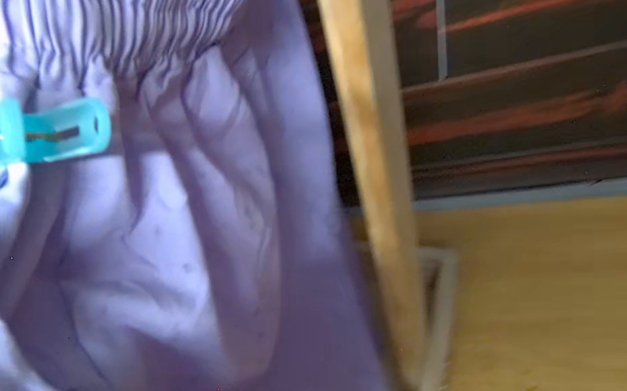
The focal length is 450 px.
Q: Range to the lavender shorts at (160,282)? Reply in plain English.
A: I'd estimate 16.3 cm.
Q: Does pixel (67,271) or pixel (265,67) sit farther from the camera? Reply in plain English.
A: My answer is pixel (265,67).
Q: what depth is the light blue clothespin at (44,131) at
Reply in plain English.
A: It's about 13.1 cm away.
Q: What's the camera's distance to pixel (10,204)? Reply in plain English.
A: Looks like 11.8 cm.
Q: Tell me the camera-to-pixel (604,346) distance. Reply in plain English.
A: 45.0 cm, roughly.
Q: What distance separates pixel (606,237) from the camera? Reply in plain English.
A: The depth is 52.7 cm.
